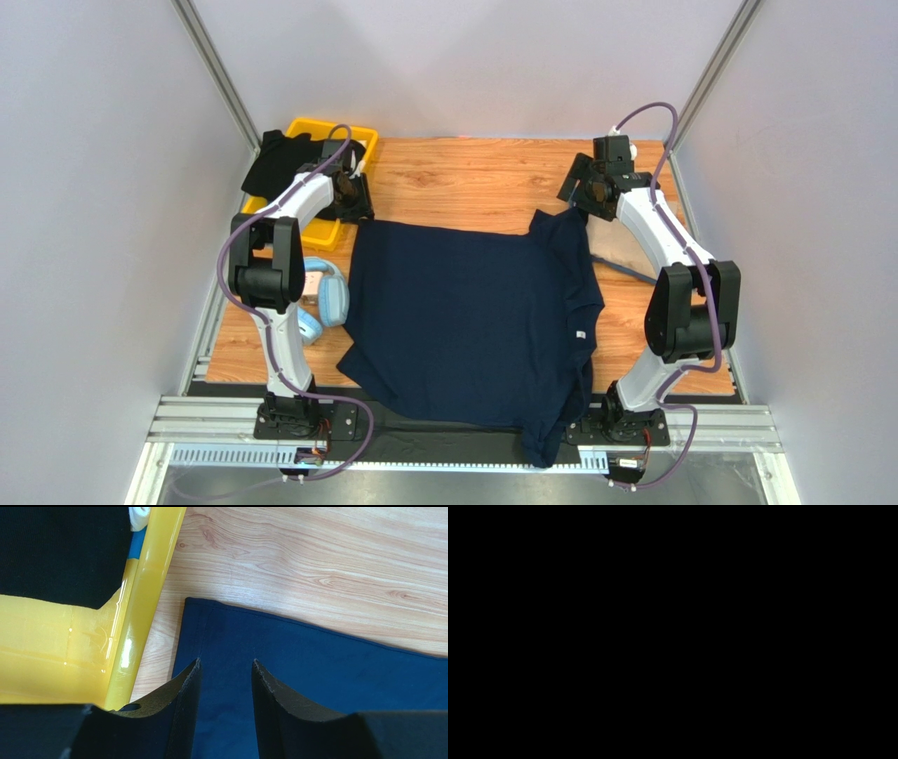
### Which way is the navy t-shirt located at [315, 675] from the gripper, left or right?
right

